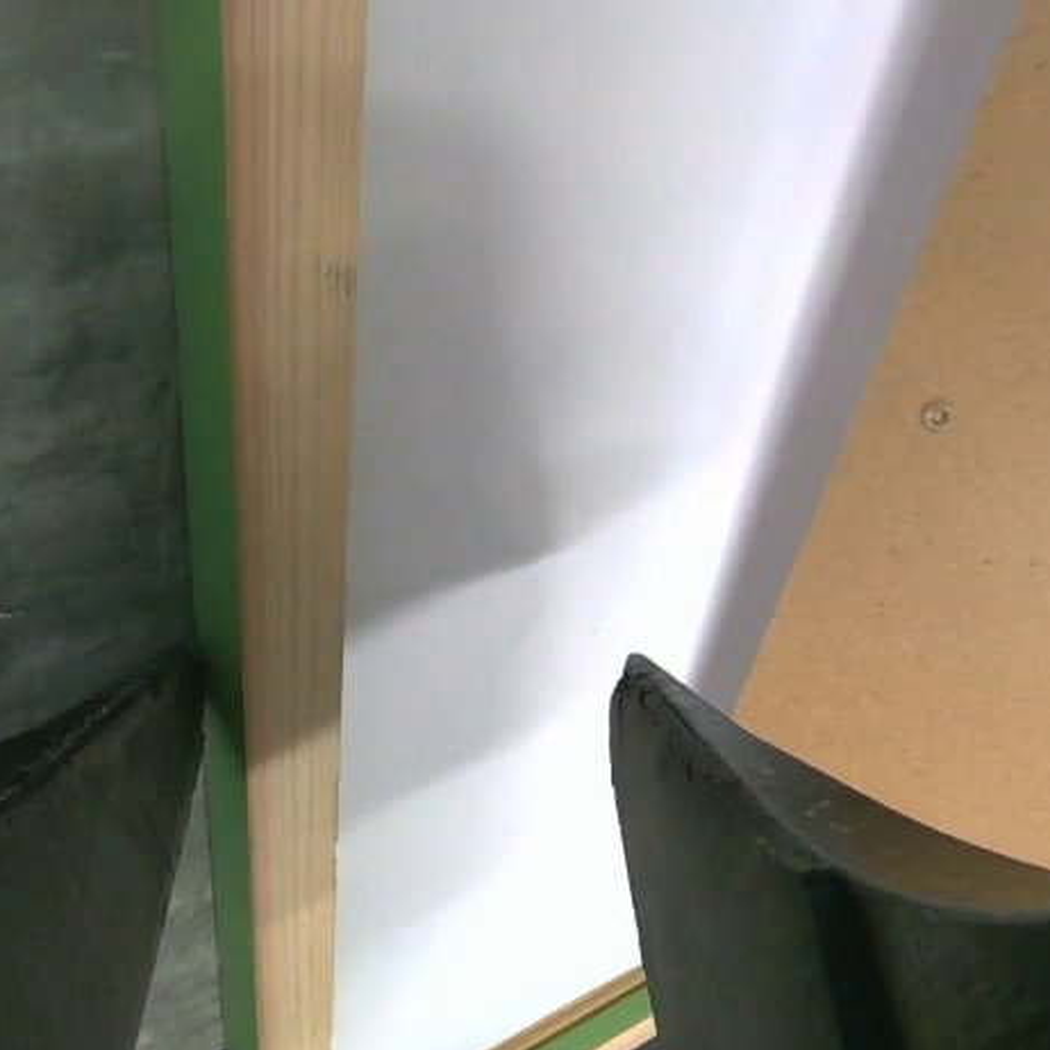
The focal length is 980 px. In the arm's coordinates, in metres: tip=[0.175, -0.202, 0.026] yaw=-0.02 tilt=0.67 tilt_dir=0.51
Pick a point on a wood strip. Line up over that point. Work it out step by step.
Wood strip: pixel (296, 44)
Spot straight below the gripper: (345, 607)
Offset right in the image ≈ -0.012 m
Offset up in the image ≈ 0.085 m
Image right, in the arm's axes = (cos(yaw), sin(yaw)) = (cos(-0.02), sin(-0.02)) = (1.000, -0.020)
Image up, in the arm's axes = (-sin(yaw), cos(yaw)) = (0.020, 1.000)
Move = offset right · image right + offset up · image up = -0.012 · (1.000, -0.020) + 0.085 · (0.020, 1.000) = (-0.010, 0.085) m
Target = tip + move = (0.175, -0.202) + (-0.010, 0.085) = (0.165, -0.117) m
Distance to move = √((-0.010)² + 0.085²) = 0.086 m
Lined up before the move (within 0.02 m)? 0.086 ≥ 0.02, so no
